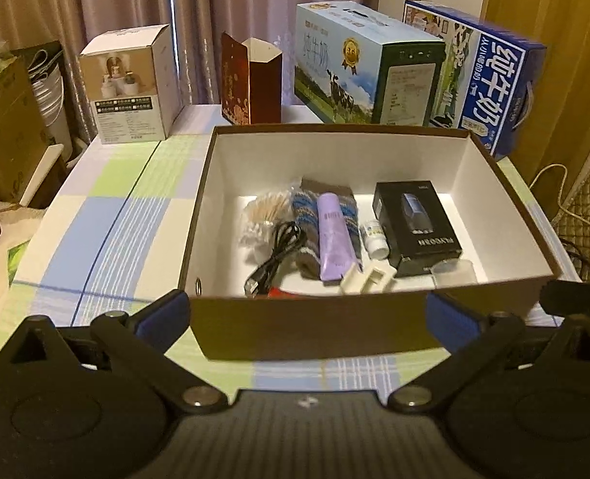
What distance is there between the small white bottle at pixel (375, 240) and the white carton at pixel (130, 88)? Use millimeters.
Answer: roughly 445 millimeters
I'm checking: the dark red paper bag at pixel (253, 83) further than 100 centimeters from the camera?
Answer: nope
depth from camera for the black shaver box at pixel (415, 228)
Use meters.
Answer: roughly 0.404 meters
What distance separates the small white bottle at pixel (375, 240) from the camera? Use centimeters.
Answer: roughly 41.7 centimeters
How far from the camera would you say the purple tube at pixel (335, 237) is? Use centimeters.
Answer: roughly 40.5 centimeters
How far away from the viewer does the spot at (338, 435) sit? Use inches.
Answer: roughly 2.1 inches
